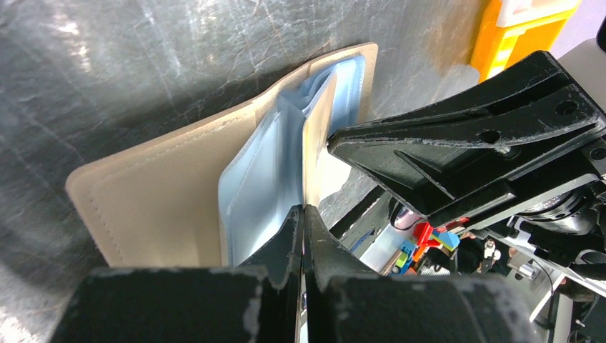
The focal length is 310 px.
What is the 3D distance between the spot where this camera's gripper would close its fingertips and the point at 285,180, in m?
0.017

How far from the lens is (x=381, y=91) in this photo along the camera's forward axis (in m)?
0.224

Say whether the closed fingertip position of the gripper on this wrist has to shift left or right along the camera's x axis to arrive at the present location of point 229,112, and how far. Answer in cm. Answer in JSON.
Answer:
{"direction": "left", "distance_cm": 2.7}

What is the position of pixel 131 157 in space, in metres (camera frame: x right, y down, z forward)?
(-0.052, -0.005, 0.091)

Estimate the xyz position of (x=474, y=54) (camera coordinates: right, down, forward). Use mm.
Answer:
(221, -158, 409)

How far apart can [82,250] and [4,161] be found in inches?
1.46

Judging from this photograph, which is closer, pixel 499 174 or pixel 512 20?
pixel 499 174

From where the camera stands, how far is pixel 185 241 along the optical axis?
124 mm

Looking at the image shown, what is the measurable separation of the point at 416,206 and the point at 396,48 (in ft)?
0.353

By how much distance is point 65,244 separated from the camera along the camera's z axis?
9.0cm

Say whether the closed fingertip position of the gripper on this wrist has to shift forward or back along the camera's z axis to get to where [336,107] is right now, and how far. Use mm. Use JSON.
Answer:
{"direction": "forward", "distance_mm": 20}

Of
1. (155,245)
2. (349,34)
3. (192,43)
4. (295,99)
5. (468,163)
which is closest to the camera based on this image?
(192,43)

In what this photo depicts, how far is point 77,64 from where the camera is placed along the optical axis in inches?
2.82

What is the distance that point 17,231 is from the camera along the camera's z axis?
78 millimetres

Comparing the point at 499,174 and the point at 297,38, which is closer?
the point at 297,38

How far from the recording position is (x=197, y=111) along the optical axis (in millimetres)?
105

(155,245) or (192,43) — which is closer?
(192,43)

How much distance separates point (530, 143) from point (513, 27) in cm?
23.8

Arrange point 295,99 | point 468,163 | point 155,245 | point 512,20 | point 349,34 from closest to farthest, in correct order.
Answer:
point 155,245, point 295,99, point 349,34, point 468,163, point 512,20

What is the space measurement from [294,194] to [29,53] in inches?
4.35

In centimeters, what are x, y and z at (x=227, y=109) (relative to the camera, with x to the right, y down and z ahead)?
(-3.0, -2.4, 11.5)

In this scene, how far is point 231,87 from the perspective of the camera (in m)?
0.112

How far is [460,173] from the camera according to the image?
180 millimetres

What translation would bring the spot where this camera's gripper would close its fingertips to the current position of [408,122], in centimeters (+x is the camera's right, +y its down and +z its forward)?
(5.6, -4.6, 1.8)

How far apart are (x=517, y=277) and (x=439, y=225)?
3.515ft

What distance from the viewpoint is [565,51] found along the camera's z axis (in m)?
0.547

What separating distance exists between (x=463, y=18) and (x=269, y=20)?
27.1 centimetres
